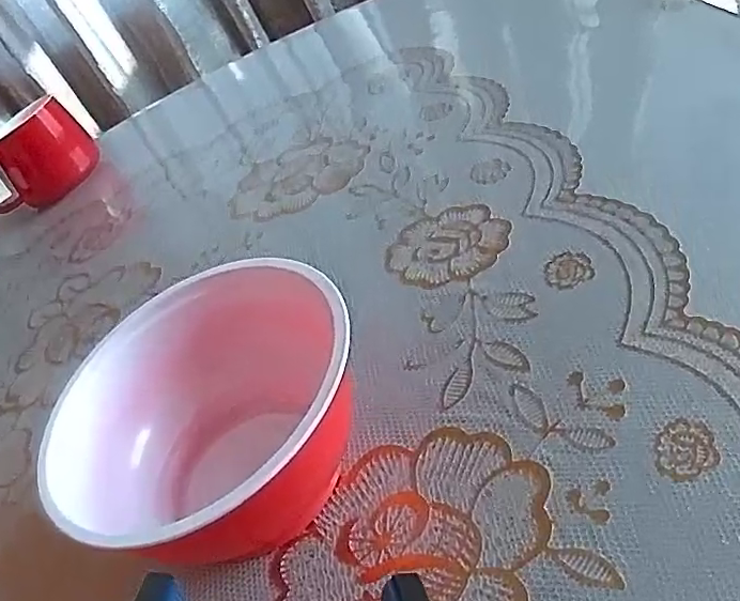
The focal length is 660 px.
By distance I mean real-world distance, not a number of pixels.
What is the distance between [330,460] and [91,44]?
1.640 metres

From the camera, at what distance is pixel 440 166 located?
34.0 cm

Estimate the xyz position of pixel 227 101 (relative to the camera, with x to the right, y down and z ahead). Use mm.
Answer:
(-121, -181, 562)

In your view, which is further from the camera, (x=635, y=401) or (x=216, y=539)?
(x=635, y=401)

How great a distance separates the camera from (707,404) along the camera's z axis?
184 mm

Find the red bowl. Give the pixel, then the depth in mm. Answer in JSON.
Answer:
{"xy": [200, 407], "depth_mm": 244}

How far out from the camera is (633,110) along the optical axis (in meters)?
0.321

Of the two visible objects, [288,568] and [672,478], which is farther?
[288,568]

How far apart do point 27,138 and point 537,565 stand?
556 mm

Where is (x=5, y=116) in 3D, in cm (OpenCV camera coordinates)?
(-98.3, -55.8, 159.2)

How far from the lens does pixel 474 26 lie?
0.488 m

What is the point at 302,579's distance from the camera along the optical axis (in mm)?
190

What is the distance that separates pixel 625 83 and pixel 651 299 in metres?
0.178

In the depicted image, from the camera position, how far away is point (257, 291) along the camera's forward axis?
0.743 ft

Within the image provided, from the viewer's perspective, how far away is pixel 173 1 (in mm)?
1490

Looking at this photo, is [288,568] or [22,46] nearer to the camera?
[288,568]

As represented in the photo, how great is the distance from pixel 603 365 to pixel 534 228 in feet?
0.274

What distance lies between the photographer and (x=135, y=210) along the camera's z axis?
46.2 cm
